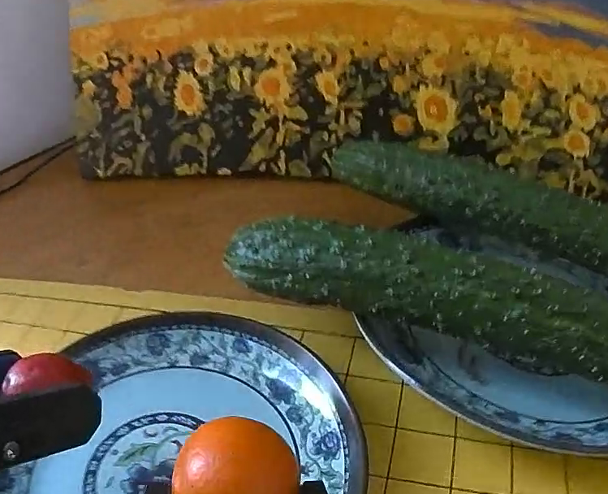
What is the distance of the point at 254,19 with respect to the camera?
0.328 metres

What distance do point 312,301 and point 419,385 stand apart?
0.054m

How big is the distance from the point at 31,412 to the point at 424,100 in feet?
0.975

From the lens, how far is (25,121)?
17.11 inches

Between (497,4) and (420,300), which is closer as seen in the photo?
(420,300)

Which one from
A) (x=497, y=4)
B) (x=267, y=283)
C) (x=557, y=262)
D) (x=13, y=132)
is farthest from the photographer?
(x=13, y=132)

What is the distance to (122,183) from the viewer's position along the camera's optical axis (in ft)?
1.240

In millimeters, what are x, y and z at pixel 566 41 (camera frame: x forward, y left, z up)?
(288, -179, 150)

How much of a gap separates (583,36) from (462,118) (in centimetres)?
11.3

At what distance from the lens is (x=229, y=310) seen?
23.8 cm

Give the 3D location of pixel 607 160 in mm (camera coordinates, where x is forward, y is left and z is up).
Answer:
(302, -212, 73)

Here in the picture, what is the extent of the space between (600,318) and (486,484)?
7.2cm

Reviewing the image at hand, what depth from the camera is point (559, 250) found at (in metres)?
0.225

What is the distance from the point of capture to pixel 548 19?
0.287 metres

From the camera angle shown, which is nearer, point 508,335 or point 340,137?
point 508,335

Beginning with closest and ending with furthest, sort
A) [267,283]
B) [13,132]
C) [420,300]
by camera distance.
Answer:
1. [420,300]
2. [267,283]
3. [13,132]

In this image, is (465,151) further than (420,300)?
Yes

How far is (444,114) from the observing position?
1.056 ft

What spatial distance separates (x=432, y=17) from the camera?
12.02 inches

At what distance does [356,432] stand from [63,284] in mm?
194

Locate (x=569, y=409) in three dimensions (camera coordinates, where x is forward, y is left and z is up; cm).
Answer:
(17.1, -10.8, -5.7)

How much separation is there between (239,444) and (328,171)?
267mm

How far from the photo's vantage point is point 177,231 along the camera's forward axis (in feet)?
1.021
